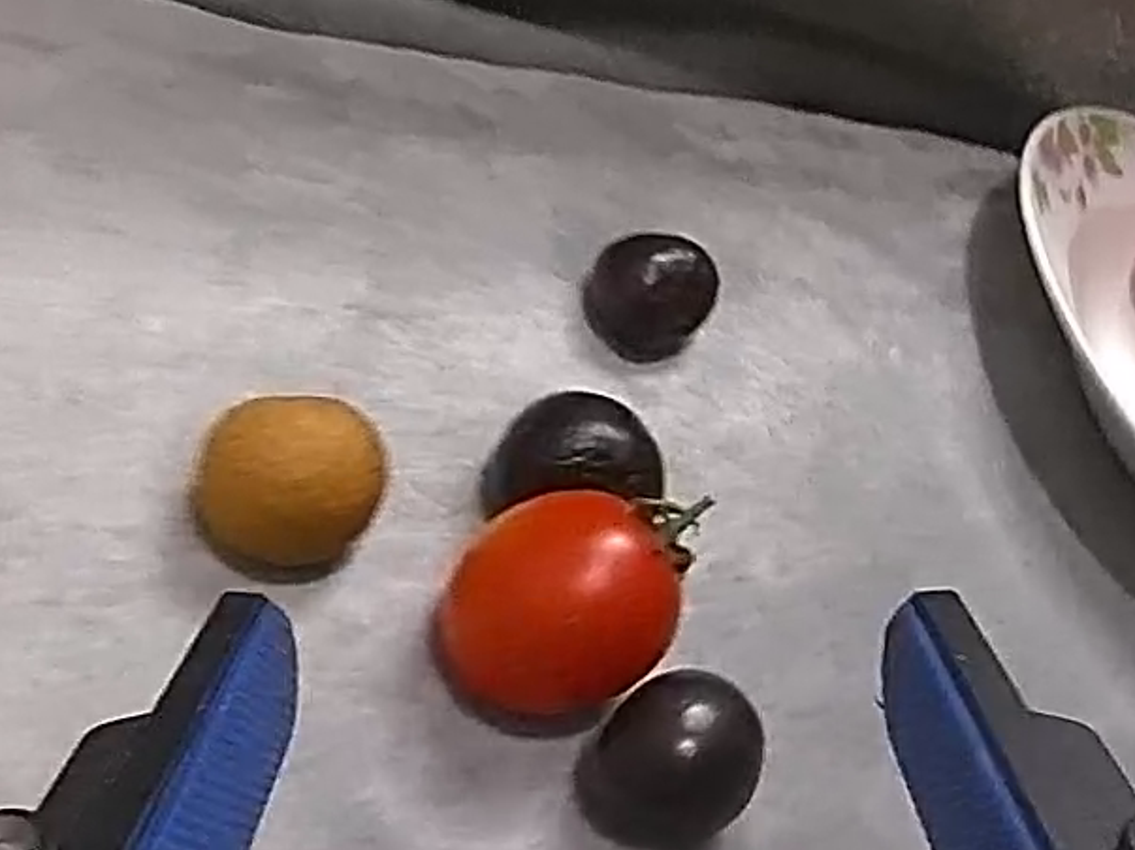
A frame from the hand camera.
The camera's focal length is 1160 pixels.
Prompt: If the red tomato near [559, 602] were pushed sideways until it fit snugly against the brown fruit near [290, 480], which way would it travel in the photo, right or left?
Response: Left

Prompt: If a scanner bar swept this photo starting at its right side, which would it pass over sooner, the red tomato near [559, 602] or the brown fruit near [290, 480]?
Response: The red tomato

